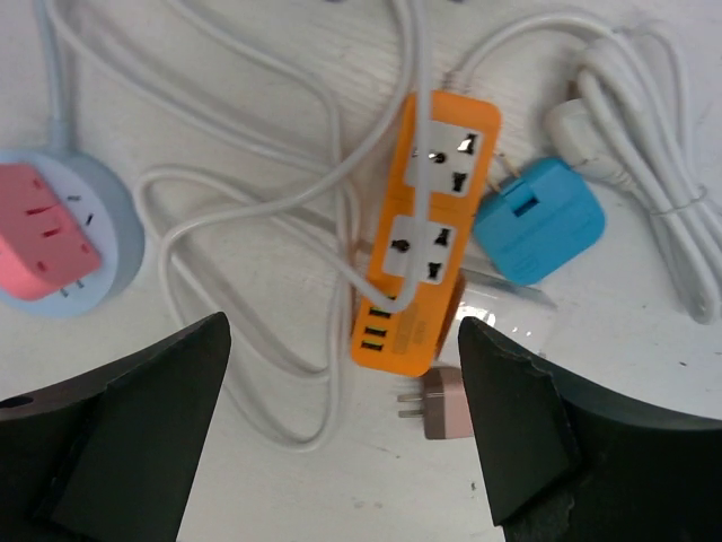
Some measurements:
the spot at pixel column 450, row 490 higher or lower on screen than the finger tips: lower
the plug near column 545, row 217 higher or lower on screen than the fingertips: higher
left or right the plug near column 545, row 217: right
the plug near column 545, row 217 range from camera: 245 mm
